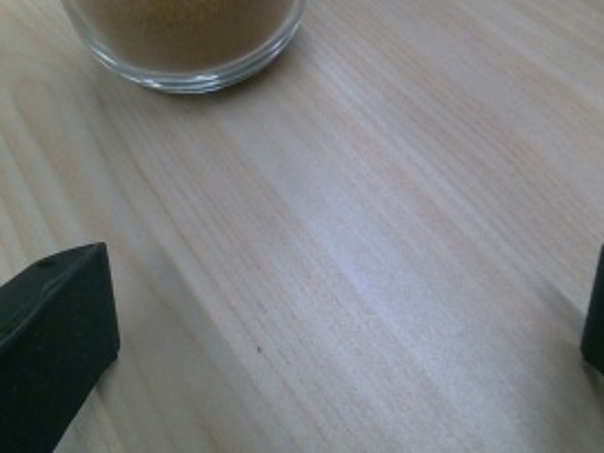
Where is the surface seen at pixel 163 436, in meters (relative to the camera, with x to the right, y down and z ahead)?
(-0.035, 0.053, 0.120)

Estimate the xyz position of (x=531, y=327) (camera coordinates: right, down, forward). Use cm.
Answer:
(6.3, 2.8, 13.2)

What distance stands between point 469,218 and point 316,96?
69mm

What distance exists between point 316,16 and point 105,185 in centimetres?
10.5

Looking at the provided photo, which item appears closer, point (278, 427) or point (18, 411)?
point (18, 411)

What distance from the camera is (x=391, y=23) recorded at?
19.0 cm

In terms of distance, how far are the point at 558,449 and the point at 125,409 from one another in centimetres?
10.9

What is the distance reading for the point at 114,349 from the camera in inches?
4.40

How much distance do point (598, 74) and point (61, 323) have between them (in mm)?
191

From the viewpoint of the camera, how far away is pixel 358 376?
127mm

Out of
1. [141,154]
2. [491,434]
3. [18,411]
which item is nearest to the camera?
[18,411]

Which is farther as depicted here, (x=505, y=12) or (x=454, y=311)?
(x=505, y=12)

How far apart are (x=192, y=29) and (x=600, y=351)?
0.136 m

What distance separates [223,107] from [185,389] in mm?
96

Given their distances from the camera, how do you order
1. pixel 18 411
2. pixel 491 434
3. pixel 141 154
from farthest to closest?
pixel 141 154
pixel 491 434
pixel 18 411

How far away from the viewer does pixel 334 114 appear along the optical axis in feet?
0.554

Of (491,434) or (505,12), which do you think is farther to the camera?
(505,12)

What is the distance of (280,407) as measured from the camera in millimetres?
123

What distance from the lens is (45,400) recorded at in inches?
2.92

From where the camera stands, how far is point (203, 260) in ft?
0.470

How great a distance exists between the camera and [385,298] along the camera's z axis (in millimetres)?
137

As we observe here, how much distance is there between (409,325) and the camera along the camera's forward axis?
0.133 meters

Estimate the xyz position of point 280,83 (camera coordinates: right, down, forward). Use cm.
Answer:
(-0.8, -5.2, 17.6)
